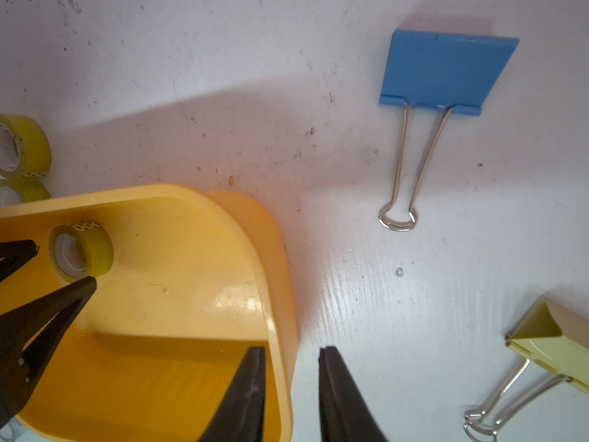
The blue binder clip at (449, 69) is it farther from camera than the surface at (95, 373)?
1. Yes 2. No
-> 2
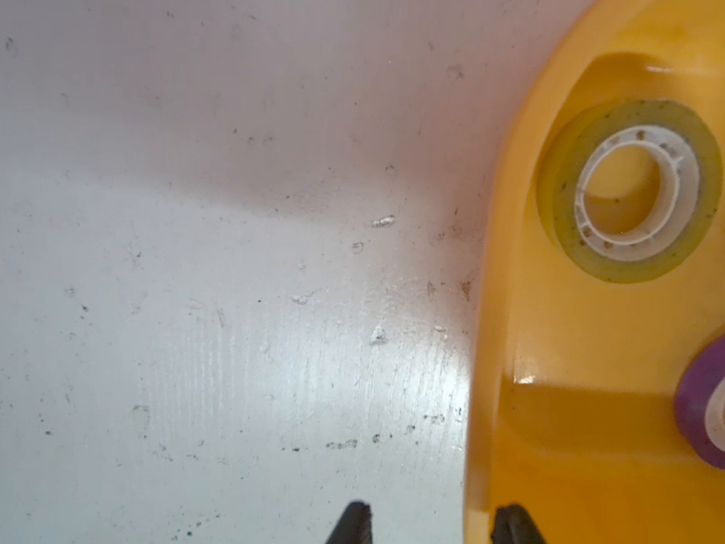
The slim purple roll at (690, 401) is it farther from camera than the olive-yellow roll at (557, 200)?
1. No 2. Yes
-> 2
